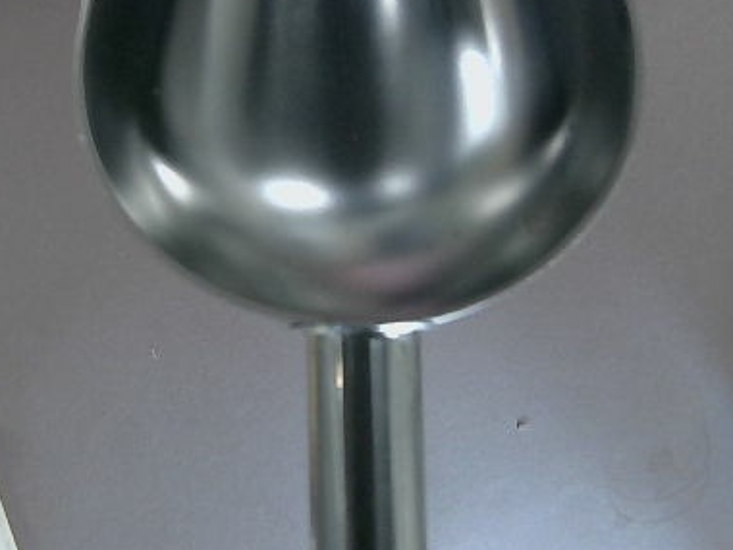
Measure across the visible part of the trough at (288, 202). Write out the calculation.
True size ≈ 8.4 cm
Endpoints: (120, 202), (600, 202)
Size in pixels = 600 - 120 = 480 px
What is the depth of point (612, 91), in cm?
18.1
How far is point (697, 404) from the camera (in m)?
0.472
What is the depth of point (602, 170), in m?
0.164
